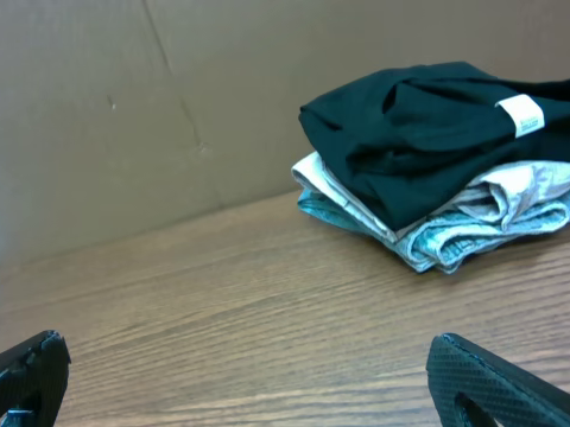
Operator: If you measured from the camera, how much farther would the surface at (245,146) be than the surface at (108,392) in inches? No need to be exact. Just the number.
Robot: 10
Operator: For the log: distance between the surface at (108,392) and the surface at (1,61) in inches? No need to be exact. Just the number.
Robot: 19
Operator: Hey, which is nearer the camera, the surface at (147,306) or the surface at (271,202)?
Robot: surface at (147,306)
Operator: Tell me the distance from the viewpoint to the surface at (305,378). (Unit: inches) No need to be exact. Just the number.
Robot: 12
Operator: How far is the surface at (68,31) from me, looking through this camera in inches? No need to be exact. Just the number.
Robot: 19
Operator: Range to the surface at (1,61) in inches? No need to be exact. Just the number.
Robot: 20
